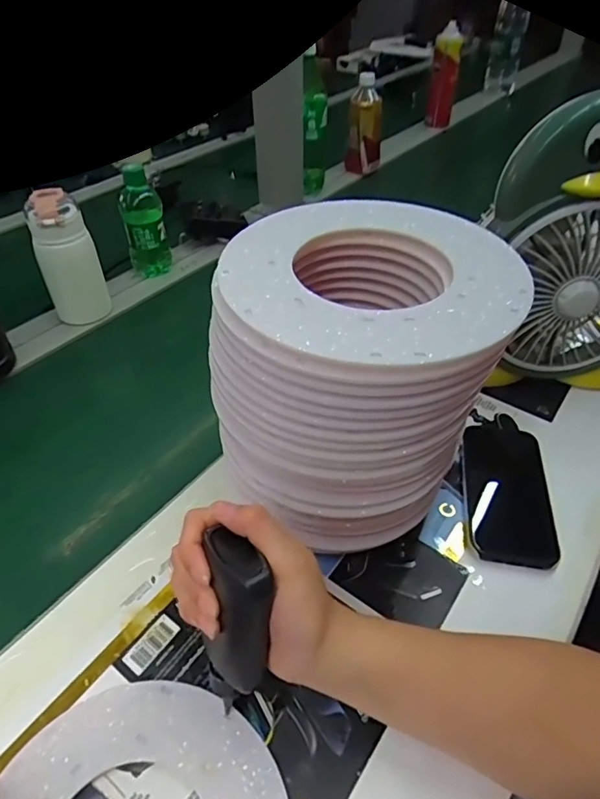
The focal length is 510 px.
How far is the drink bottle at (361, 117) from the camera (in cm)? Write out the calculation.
Opposite edges: (370, 72), (361, 175)
True span ~ 23.3 cm
Apparent span = sqrt((370 - 361)**2 + (175 - 72)**2) = 103 px
Distance from the camera = focal length * true span / apparent span = 510 * 23.3 / 103 = 115.4 cm
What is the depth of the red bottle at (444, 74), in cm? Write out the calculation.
Opposite edges: (452, 20), (436, 128)
True span ~ 30.5 cm
Apparent span = sqrt((452 - 436)**2 + (128 - 20)**2) = 109 px
Distance from the camera = focal length * true span / apparent span = 510 * 30.5 / 109 = 142.7 cm
